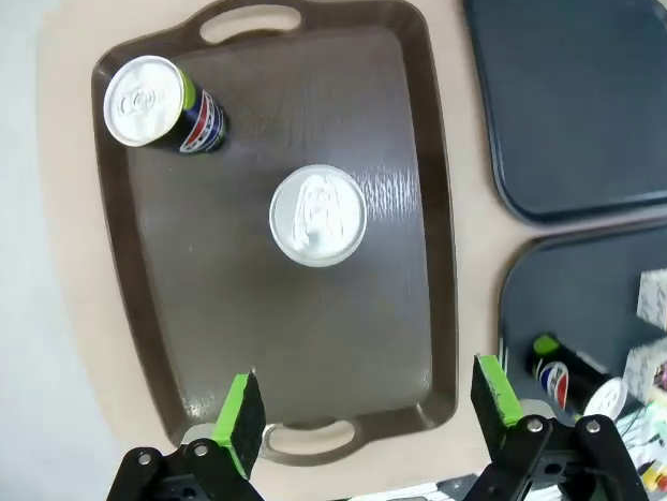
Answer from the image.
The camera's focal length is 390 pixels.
(1) I'd like the distance from the camera to the Pepsi roundel at pixel [203, 117]. Use centimetres.
Solution: Around 22.3 centimeters.
(2) I'd like the distance from the camera to the spot at pixel [253, 237]. Use centimetres.
Solution: Around 32.1 centimeters.
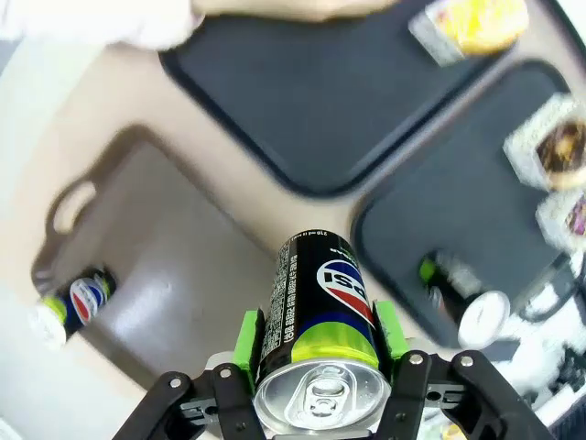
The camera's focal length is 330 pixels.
(3) I'd like the distance from the camera to the slim black soda can at pixel [317, 316]. Use centimetres.
Solution: Around 12.6 centimeters.
(4) I'd like the distance from the camera to the spot at pixel [373, 391]. Use centimetres.
Solution: Around 10.9 centimeters.
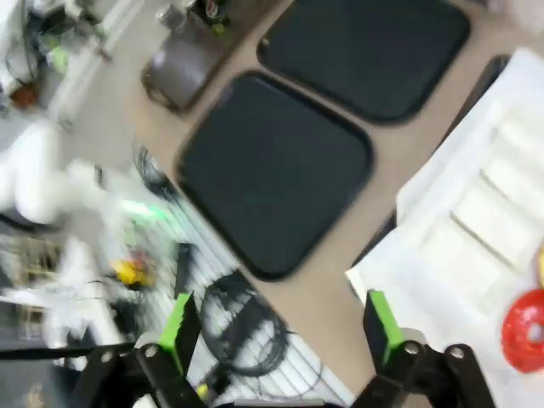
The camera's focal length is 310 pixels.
(5) I'd like the distance from the camera to the red donut at pixel [522, 326]. Use centimetres.
Solution: Around 22.7 centimeters.
(6) I'd like the distance from the camera to the spot at pixel [144, 15]. Use centimetres.
Solution: Around 267.8 centimeters.
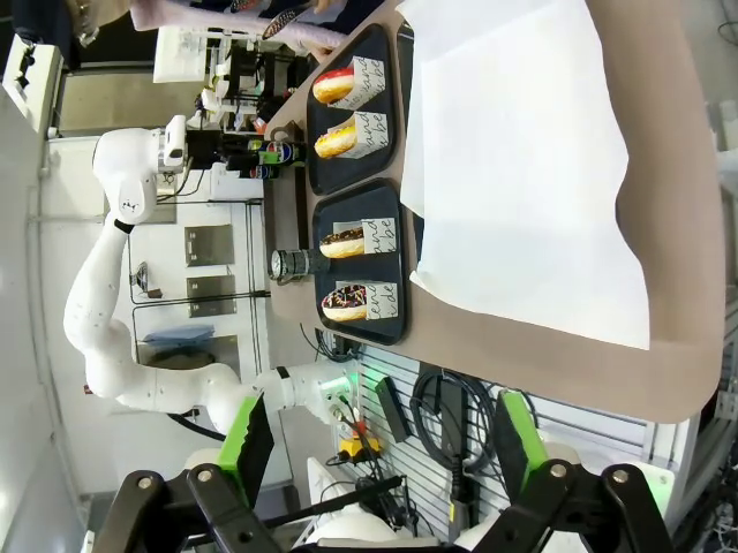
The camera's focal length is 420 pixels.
(7) I'd like the distance from the camera to the slotted grey rack at pixel [392, 380]. Use centimetres.
Solution: Around 95.3 centimeters.
(8) I'd like the distance from the camera to the spot at pixel [551, 225]. Use centimetres.
Solution: Around 36.9 centimeters.
